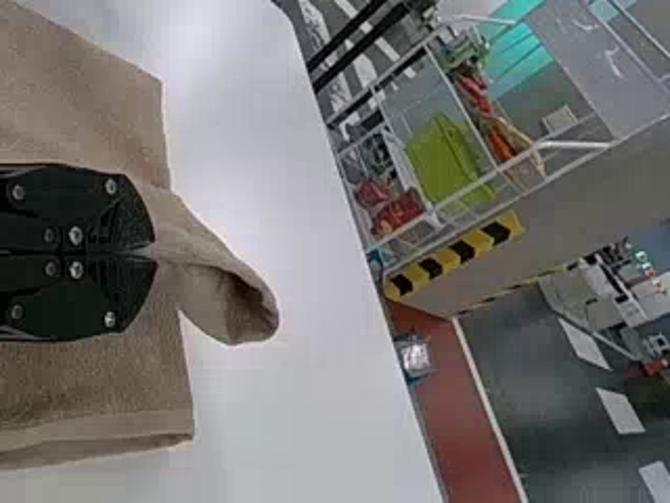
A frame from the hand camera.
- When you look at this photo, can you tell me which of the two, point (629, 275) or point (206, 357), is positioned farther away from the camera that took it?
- Point (629, 275) lies farther out.
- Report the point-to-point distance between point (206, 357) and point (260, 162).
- Around 31.2 centimeters, point to point.
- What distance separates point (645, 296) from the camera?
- Depth: 1007.7 centimeters.
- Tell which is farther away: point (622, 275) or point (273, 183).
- Point (622, 275), it's more distant.
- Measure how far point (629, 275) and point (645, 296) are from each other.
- ~56.3 centimeters
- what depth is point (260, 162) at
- 61.1 centimeters.
